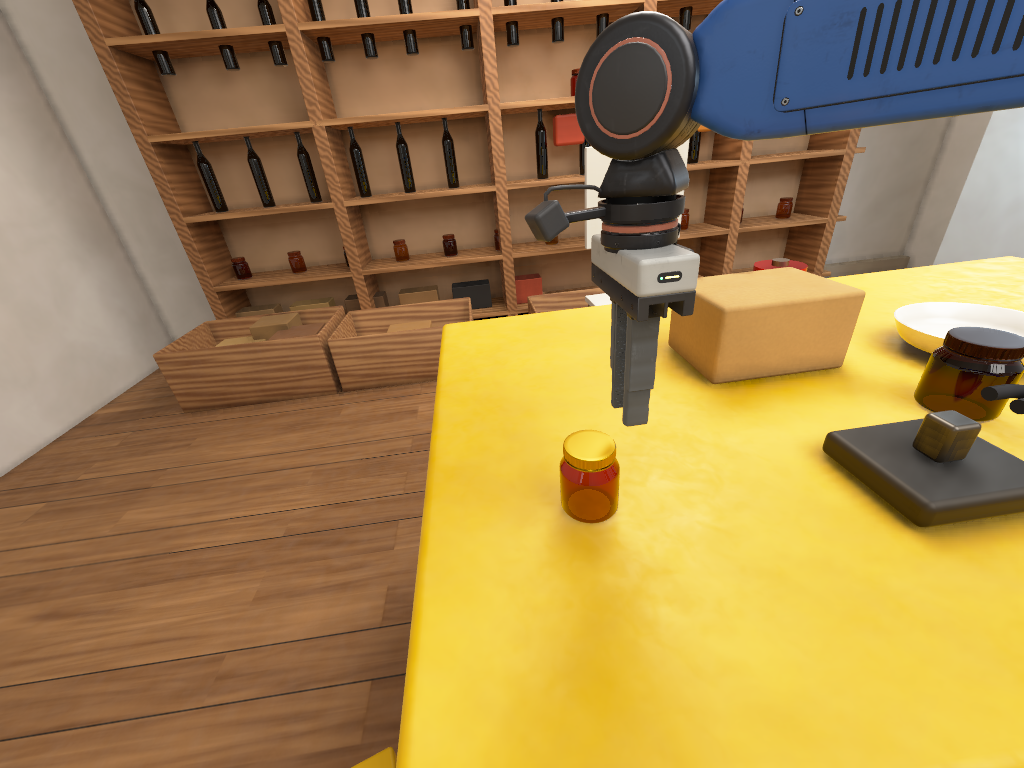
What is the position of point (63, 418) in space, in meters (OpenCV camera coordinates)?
(-2.421, 0.186, 2.248)

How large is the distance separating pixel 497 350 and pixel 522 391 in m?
0.199

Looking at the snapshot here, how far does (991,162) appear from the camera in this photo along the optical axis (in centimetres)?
213.0

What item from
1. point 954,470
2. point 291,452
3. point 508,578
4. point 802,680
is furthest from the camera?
point 291,452

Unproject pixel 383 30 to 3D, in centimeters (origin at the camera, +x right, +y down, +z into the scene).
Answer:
(-66.6, -183.3, 216.0)

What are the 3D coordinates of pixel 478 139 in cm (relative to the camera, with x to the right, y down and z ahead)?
(-21.1, -153.7, 261.8)

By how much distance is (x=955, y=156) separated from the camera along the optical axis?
9.742 feet

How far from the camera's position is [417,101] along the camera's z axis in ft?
8.175

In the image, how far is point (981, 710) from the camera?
0.299 metres

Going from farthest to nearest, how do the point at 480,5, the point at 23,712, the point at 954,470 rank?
the point at 480,5 → the point at 23,712 → the point at 954,470

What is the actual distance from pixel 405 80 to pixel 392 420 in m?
1.993

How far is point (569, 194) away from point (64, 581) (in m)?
3.057

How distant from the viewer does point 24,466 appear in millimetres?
1993

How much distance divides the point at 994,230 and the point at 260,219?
4.168m

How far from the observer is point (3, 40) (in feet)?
7.193

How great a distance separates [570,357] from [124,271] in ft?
11.038

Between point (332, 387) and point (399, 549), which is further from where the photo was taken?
point (332, 387)

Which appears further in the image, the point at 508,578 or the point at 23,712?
the point at 23,712

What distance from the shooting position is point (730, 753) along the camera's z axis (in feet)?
0.954

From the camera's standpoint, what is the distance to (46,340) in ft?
7.260

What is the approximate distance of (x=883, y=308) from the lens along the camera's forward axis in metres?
0.946

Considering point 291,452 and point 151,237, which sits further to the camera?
point 151,237

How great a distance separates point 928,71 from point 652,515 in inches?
16.33
